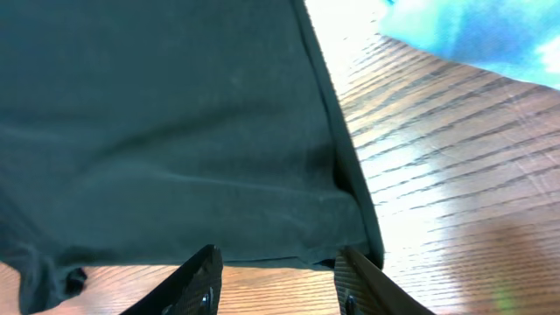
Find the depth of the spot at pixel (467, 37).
9.7cm
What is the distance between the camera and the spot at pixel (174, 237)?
25.9cm
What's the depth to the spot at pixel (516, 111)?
12.7cm
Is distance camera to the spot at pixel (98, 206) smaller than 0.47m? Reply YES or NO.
YES
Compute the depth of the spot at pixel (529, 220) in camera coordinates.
14.6cm
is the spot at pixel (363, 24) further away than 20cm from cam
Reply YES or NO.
NO
